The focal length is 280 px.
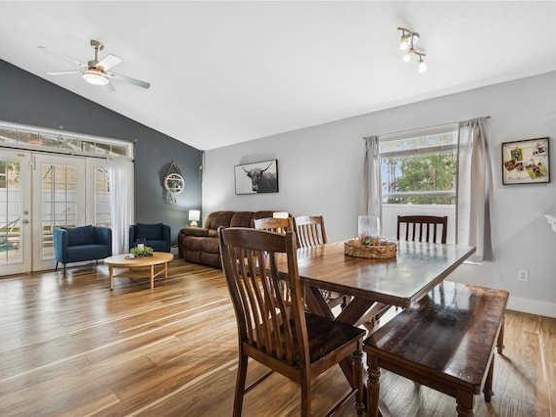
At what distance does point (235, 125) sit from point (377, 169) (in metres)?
2.63

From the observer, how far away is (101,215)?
5.22 metres

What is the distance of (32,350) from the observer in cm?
209

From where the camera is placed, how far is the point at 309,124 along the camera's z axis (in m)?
4.59

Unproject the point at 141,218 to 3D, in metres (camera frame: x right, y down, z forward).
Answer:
(-2.81, 0.21, 5.72)

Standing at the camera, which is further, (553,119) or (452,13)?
(553,119)

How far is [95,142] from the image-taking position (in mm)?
5199

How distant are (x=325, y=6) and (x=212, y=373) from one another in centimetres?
296

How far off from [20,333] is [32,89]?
4.04 metres

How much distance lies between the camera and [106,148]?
17.5 feet

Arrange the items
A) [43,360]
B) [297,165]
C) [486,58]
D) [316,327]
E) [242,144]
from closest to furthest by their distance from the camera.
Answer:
[316,327]
[43,360]
[486,58]
[297,165]
[242,144]

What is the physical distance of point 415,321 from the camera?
1513 millimetres

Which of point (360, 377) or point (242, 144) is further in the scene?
point (242, 144)

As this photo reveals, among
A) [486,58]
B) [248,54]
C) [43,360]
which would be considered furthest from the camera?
[248,54]

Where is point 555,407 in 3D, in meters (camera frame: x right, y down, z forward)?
(1.49, 1.07, 1.55)

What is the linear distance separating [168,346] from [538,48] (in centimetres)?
400

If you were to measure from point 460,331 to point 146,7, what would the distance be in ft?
11.9

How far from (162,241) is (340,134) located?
3652 millimetres

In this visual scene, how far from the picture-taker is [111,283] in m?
3.60

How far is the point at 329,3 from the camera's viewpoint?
2.34 meters

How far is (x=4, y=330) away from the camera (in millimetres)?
2414

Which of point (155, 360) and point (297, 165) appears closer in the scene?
point (155, 360)

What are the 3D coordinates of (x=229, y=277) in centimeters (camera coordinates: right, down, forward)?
(-23, 32, 131)
